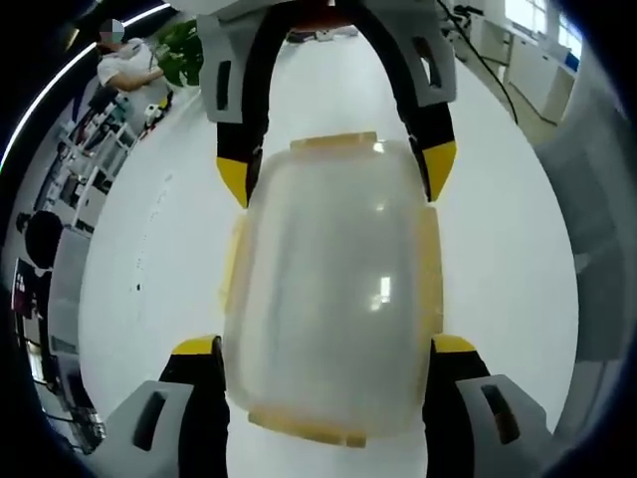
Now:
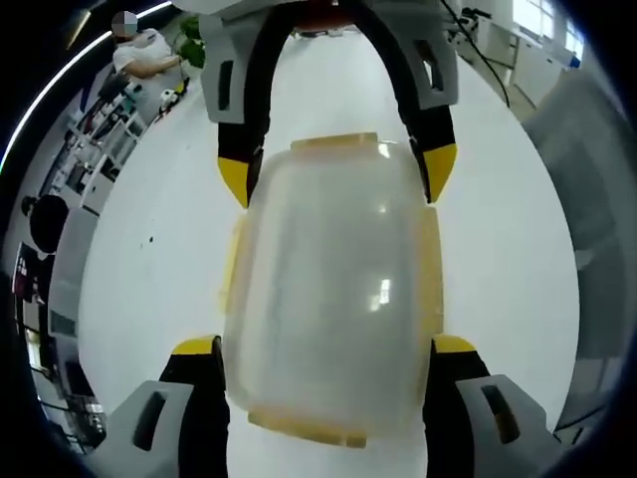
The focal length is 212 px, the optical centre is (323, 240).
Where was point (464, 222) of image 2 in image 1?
[467, 293]
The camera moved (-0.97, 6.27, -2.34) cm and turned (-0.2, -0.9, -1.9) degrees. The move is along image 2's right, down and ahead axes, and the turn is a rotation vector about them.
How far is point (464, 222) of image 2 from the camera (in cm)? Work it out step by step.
Same point in image 1: (467, 293)
Lens distortion: too large to triangulate
Depth ≈ 16.1 cm
